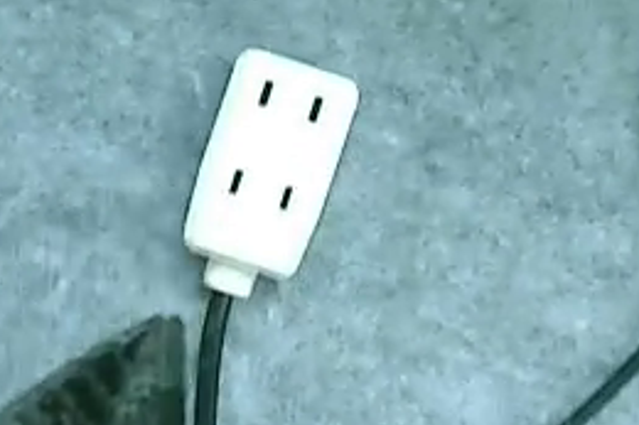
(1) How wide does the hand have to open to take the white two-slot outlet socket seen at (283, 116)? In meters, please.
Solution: The white two-slot outlet socket seen at (283, 116): about 0.030 m.
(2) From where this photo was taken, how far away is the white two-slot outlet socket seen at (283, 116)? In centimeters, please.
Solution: Approximately 25.5 cm.
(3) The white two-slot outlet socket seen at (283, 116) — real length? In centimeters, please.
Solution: About 5.6 cm, I think.
